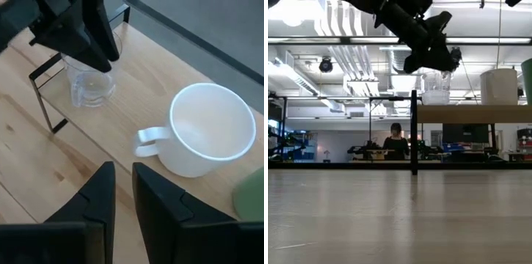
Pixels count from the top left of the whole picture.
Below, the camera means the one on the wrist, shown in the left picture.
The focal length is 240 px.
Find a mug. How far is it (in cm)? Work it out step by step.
Location: (210, 132)
Edges: (166, 167), (239, 96)
Size in the image = sqrt((239 - 166)^2 + (167 - 96)^2) = 102 px
True size: about 10.9 cm
Depth = focal length * true size / size in the image = 240 * 10.9 / 102 = 25.6 cm
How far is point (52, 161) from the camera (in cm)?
45.8
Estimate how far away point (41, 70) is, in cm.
32.4
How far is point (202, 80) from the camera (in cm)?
36.3
